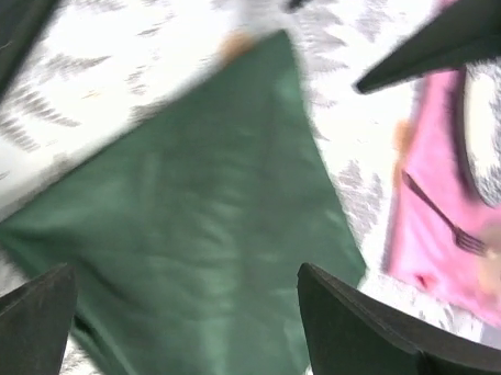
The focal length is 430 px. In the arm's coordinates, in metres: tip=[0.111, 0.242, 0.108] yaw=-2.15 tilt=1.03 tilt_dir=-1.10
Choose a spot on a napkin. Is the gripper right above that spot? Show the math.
Napkin: pixel (190, 269)
Where the gripper would land: (68, 250)
Offset right in the image ≈ 0.082 m
Offset up in the image ≈ -0.017 m
Image right, in the arm's axes = (cos(yaw), sin(yaw)) = (cos(-2.15), sin(-2.15)) = (-0.547, -0.837)
Image up, in the arm's axes = (-sin(yaw), cos(yaw)) = (0.837, -0.547)
Move = offset right · image right + offset up · image up = 0.082 · (-0.547, -0.837) + (-0.017) · (0.837, -0.547) = (-0.059, -0.059) m
New position = tip + move = (0.111, 0.242) + (-0.059, -0.059) = (0.052, 0.183) m
Distance to move = √((-0.059)² + (-0.059)²) = 0.083 m
Lined up (within 0.02 m)? 0.083 ≥ 0.02, so no
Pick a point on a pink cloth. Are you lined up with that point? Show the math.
Pink cloth: pixel (432, 247)
Where the gripper would land: (68, 250)
Offset right in the image ≈ 0.411 m
Offset up in the image ≈ -0.022 m
Image right, in the arm's axes = (cos(yaw), sin(yaw)) = (cos(-2.15), sin(-2.15)) = (-0.547, -0.837)
Image up, in the arm's axes = (-sin(yaw), cos(yaw)) = (0.837, -0.547)
Move = offset right · image right + offset up · image up = 0.411 · (-0.547, -0.837) + (-0.022) · (0.837, -0.547) = (-0.243, -0.332) m
New position = tip + move = (0.111, 0.242) + (-0.243, -0.332) = (-0.132, -0.090) m
Distance to move = √((-0.243)² + (-0.332)²) = 0.411 m
Lined up (within 0.02 m)? 0.411 ≥ 0.02, so no
